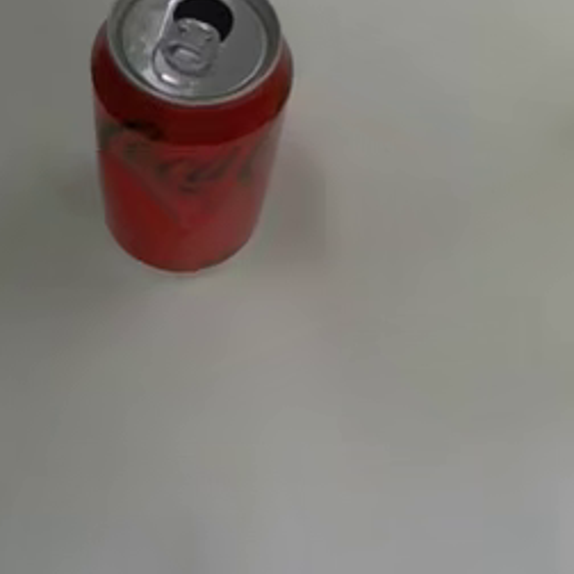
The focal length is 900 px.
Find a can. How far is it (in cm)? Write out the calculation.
Location: (190, 92)
Edges: (96, 117), (281, 117)
Size in pixels = 281 - 96 = 185 px
True size ~ 5.8 cm
Distance = focal length * true size / size in pixels = 900 * 5.8 / 185 = 28.2 cm
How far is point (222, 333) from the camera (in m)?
0.35
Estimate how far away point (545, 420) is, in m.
0.36
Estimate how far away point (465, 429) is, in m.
0.35
